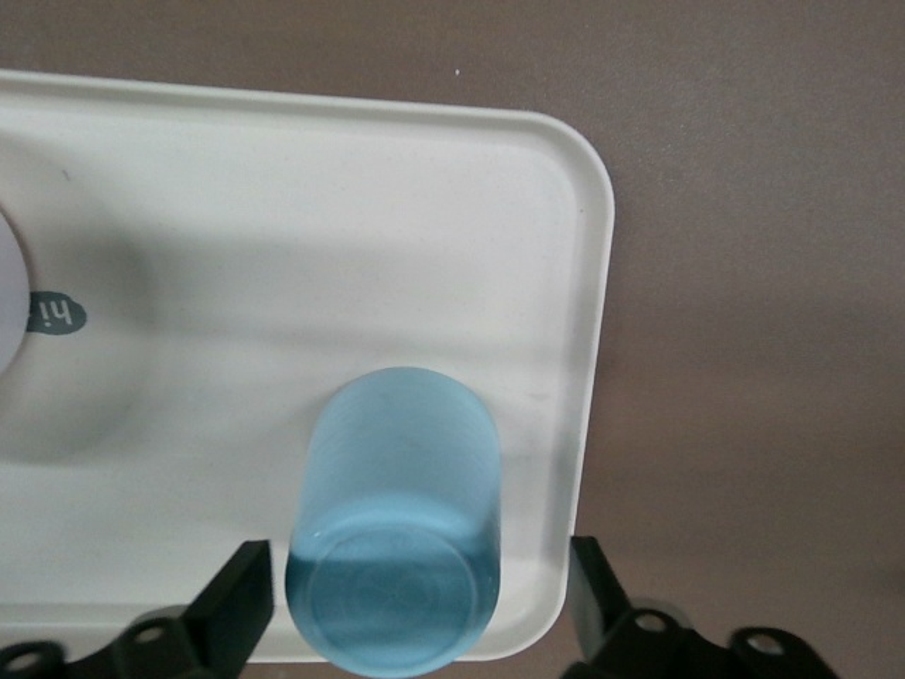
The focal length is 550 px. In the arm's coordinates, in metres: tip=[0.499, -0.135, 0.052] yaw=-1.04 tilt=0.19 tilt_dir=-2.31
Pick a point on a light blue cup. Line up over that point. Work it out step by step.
Light blue cup: at (393, 555)
Going straight down, the gripper lands at: (422, 552)
Offset right in the image: about -0.006 m
Offset up in the image: about 0.019 m
Image right, in the arm's axes = (cos(yaw), sin(yaw)) = (cos(-1.04), sin(-1.04)) = (0.506, -0.862)
Image up, in the arm's axes = (-sin(yaw), cos(yaw)) = (0.862, 0.506)
Move = offset right * image right + offset up * image up = -0.006 * (0.506, -0.862) + 0.019 * (0.862, 0.506) = (0.013, 0.015) m
Target = tip + move = (0.499, -0.135) + (0.013, 0.015) = (0.512, -0.120) m
Distance to move = sqrt(0.013^2 + 0.015^2) = 0.01985 m
Lined up already (within 0.02 m)? 0.01985 < 0.02, so yes
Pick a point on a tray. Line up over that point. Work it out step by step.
Tray: at (241, 251)
Going straight down, the gripper lands at: (422, 552)
Offset right in the image: about -0.062 m
Offset up in the image: about 0.086 m
Image right, in the arm's axes = (cos(yaw), sin(yaw)) = (cos(-1.04), sin(-1.04)) = (0.506, -0.862)
Image up, in the arm's axes = (-sin(yaw), cos(yaw)) = (0.862, 0.506)
Move = offset right * image right + offset up * image up = -0.062 * (0.506, -0.862) + 0.086 * (0.862, 0.506) = (0.043, 0.097) m
Target = tip + move = (0.499, -0.135) + (0.043, 0.097) = (0.542, -0.038) m
Distance to move = sqrt(0.043^2 + 0.097^2) = 0.106 m
Lined up already (within 0.02 m)? 0.106 >= 0.02, so no
